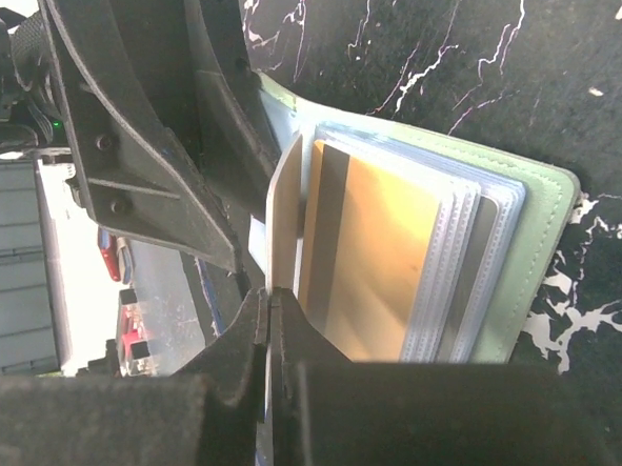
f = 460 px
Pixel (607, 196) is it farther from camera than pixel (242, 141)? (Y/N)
N
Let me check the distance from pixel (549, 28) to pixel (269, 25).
Approximately 17.1 centimetres
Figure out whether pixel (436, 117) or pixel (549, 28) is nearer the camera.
Pixel (549, 28)
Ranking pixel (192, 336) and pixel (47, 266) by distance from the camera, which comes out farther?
Pixel (47, 266)
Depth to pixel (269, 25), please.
Approximately 25.8 centimetres
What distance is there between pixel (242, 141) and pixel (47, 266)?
Approximately 250.4 centimetres
